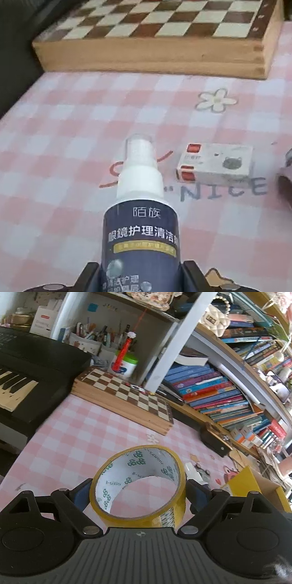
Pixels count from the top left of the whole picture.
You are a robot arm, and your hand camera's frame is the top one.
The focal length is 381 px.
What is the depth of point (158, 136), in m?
0.33
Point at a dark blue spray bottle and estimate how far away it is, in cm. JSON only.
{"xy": [140, 249], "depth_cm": 12.0}
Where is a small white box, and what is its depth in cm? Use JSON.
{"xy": [214, 162], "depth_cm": 27.5}
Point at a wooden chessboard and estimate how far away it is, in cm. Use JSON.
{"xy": [165, 31], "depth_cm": 37.1}
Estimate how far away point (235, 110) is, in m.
0.33
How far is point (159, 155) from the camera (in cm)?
31.6
